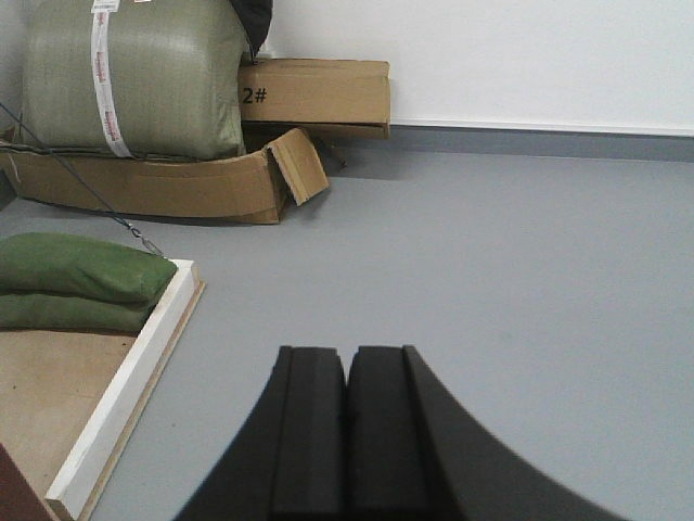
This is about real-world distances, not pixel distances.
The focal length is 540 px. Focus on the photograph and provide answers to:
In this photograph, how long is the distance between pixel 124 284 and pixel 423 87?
4.227ft

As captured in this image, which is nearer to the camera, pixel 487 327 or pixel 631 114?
pixel 487 327

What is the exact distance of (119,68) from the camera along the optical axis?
4.892 feet

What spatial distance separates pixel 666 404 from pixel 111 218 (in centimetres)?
166.2

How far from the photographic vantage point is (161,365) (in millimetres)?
1275

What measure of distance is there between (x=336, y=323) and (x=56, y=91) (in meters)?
1.014

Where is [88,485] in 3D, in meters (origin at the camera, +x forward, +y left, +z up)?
(1.009, 0.482, -0.454)

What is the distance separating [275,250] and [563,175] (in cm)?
109.4

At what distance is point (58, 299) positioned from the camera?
4.322 feet

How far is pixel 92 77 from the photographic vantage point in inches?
59.01

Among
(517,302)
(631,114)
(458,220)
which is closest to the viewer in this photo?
(517,302)

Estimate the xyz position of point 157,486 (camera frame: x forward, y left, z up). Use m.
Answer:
(1.045, 0.365, -0.472)

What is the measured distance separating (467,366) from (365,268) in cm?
43.1

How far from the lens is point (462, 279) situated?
1.517 metres

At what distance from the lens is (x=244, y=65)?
72.98 inches

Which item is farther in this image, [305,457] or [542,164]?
[542,164]

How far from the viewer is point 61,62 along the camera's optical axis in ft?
4.922

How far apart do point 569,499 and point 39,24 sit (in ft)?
5.953

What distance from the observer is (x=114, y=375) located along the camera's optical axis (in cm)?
124.8

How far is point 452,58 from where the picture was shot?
1921 millimetres

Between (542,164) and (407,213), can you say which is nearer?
(407,213)

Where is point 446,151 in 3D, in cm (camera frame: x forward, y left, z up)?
(213.2, -39.4, 36.2)

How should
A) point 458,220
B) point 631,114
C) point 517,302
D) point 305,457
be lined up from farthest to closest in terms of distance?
point 631,114 → point 458,220 → point 517,302 → point 305,457
